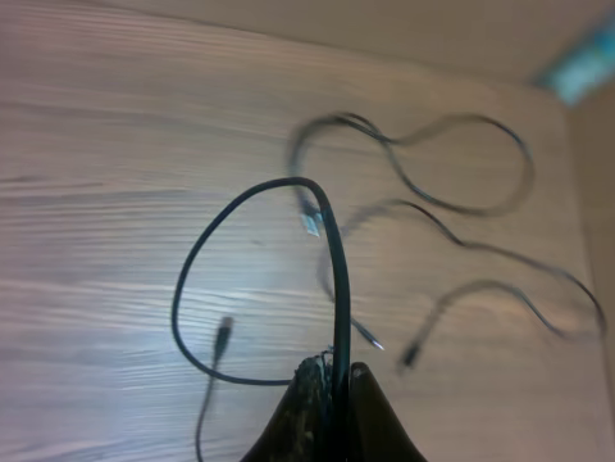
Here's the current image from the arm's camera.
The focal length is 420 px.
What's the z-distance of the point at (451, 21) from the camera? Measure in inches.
22.5 inches
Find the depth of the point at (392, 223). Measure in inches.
22.4 inches
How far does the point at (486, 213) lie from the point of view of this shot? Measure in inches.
23.5 inches
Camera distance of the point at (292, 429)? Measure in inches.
2.5 inches
